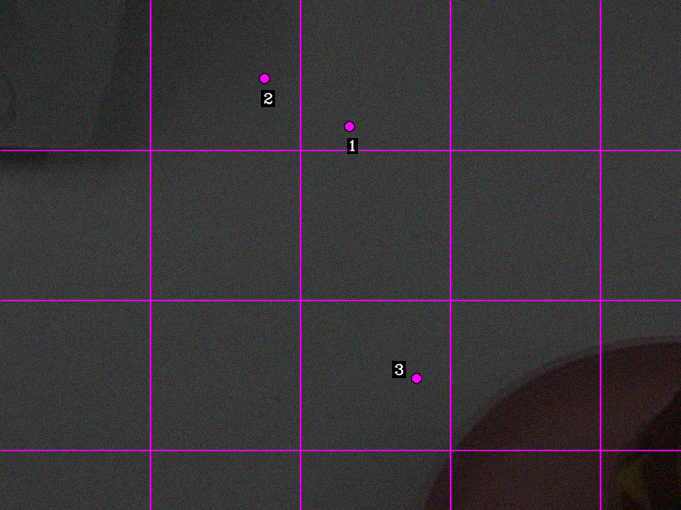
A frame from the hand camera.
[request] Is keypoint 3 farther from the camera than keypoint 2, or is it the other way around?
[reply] keypoint 2
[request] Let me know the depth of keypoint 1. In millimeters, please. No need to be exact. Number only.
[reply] 546
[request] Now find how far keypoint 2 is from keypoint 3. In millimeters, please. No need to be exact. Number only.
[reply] 182
